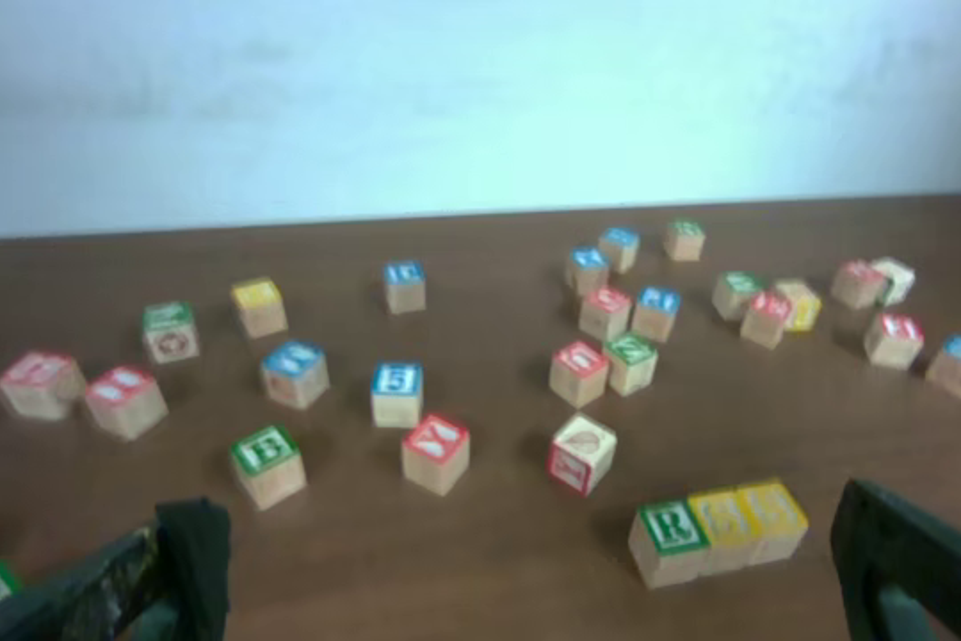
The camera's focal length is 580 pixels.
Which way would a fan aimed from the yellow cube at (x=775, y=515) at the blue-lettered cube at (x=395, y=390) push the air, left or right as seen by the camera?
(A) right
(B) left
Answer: B
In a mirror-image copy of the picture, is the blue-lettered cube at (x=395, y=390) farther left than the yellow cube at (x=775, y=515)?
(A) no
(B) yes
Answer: A
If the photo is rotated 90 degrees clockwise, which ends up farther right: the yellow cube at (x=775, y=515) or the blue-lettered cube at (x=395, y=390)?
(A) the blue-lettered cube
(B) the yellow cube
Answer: A
